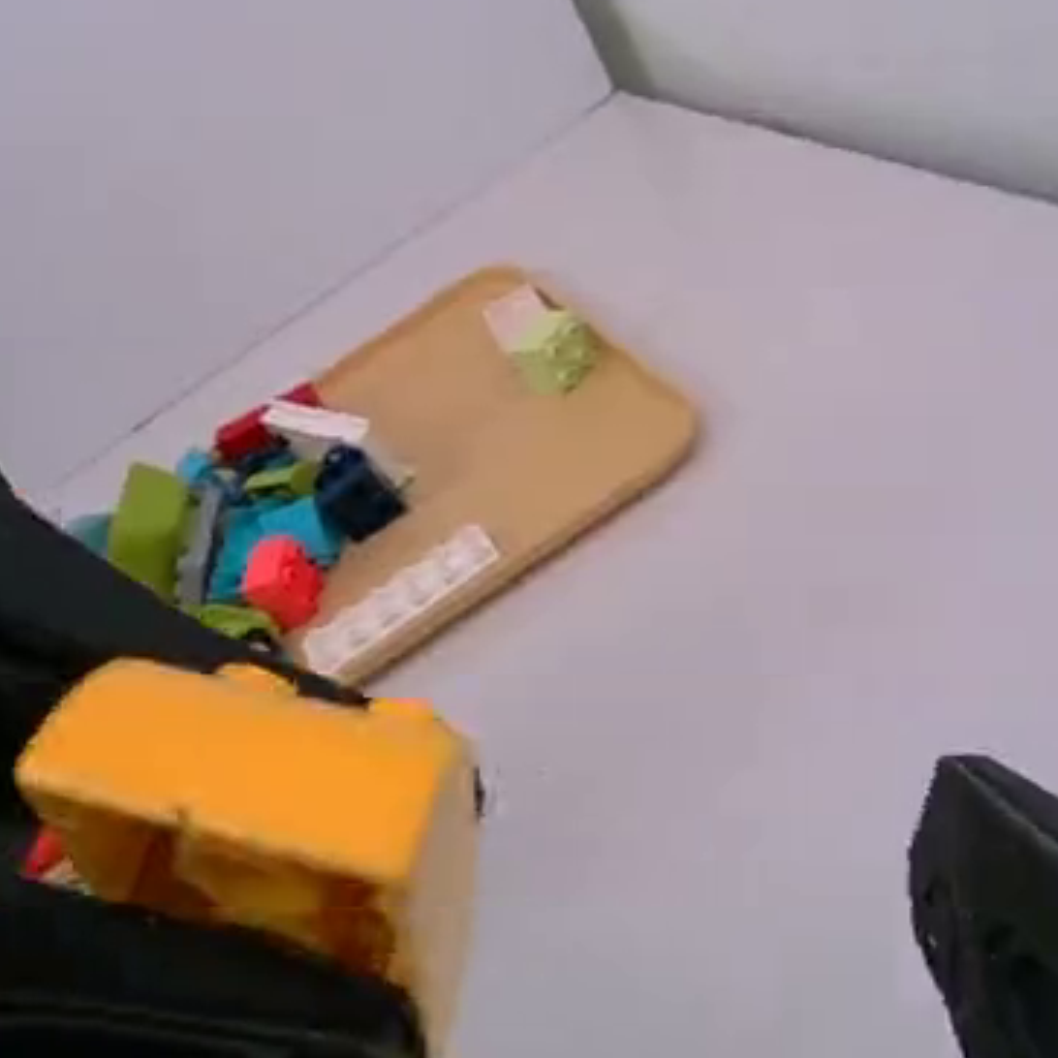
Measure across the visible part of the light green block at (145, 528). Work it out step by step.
True size ≈ 3.8 cm
Edges: (111, 521), (185, 537)
Size in pixels = √((185 − 111)² + (537 − 521)²) = 76 px
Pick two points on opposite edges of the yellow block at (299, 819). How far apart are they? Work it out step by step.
True size ≈ 3.9 cm
Edges: (56, 708), (468, 896)
Size in pixels = √((468 − 56)² + (896 − 708)²) = 453 px
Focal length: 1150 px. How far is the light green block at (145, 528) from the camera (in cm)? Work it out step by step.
Depth = focal length × true size / size in pixels = 1150 × 3.8 / 76 = 57.5 cm
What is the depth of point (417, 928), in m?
0.090
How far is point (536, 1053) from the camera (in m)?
0.329
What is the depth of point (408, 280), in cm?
79.8
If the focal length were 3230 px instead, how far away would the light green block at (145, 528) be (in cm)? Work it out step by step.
Depth = focal length × true size / size in pixels = 3230 × 3.8 / 76 = 161.5 cm
